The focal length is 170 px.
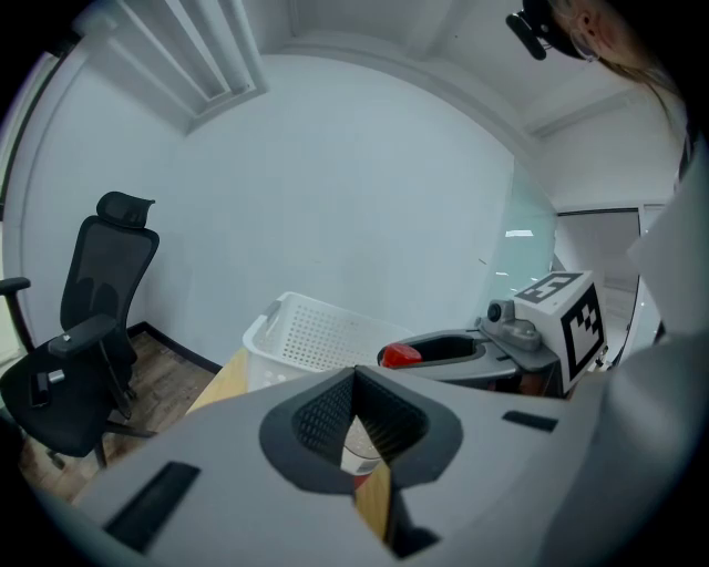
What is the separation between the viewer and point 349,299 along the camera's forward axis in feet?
3.17

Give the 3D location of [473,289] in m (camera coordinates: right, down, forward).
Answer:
(0.863, 0.043, 1.068)

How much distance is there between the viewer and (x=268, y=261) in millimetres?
876

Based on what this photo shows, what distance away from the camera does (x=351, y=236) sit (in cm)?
91.0

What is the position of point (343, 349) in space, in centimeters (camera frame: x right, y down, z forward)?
(-3.2, 18.7, 45.4)

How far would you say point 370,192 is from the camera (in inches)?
34.65

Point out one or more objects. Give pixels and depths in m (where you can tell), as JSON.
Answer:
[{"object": "perforated white basket", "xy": [309, 331], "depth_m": 0.428}, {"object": "bottle", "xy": [358, 446]}, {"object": "cap", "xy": [401, 354]}]

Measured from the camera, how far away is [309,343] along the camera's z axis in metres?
0.43

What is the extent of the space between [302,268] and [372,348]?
0.62 m

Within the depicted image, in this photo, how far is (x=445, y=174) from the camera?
90.9cm

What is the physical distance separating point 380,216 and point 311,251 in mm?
439

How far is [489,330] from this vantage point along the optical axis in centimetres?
13.5

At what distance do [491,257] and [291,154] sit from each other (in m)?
1.52

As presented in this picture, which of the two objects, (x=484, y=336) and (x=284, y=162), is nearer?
(x=484, y=336)

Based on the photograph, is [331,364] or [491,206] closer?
[331,364]

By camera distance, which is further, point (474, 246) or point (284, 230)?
point (474, 246)

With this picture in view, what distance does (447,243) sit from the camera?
0.98 metres

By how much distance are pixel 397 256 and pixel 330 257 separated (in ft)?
1.27
